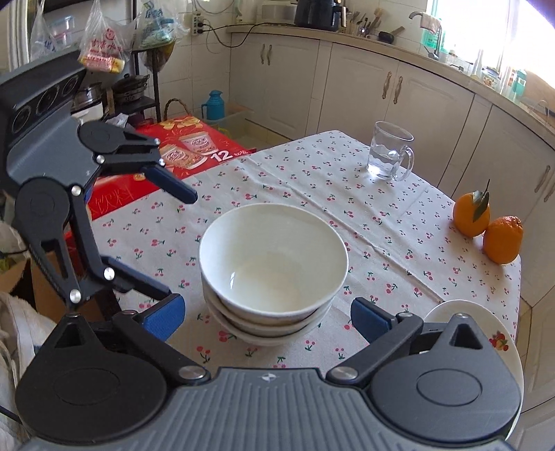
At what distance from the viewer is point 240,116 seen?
5.383 ft

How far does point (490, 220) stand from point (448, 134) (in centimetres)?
76.5

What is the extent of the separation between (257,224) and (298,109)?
1434mm

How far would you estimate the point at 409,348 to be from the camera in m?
0.076

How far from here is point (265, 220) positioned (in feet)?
0.727

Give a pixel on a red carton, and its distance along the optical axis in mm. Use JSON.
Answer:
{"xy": [194, 149], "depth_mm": 530}

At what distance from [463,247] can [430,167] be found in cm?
84.3

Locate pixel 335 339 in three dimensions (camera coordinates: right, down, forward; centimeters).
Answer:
(6.6, 10.0, 23.8)

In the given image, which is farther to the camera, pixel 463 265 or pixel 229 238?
pixel 463 265

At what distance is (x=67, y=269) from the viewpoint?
0.115 meters

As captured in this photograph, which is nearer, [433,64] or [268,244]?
[268,244]

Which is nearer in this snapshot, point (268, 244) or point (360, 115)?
point (268, 244)

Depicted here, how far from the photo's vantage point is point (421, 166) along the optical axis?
3.394 ft

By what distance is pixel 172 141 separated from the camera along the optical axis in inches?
21.92

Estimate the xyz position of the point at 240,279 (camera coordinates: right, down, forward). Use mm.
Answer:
(-23, 34, 209)

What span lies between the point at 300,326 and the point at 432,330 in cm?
9.7

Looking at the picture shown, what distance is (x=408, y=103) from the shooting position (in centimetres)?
93.3

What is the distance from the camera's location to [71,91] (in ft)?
0.414

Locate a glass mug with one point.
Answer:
(389, 152)
